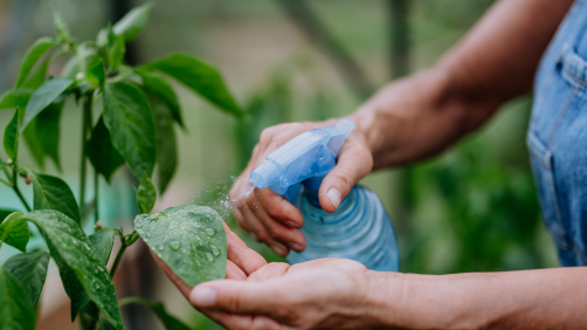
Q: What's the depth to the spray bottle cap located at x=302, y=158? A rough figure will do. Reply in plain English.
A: Roughly 66 cm.
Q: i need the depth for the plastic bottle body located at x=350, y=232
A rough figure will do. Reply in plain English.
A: 69 cm from the camera.
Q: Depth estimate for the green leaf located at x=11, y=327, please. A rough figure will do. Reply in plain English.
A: The camera is 53 cm from the green leaf located at x=11, y=327.
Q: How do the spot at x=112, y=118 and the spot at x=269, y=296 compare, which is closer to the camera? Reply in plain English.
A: The spot at x=269, y=296 sits closer.
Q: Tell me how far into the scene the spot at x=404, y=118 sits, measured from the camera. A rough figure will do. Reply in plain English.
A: 95 cm or so.
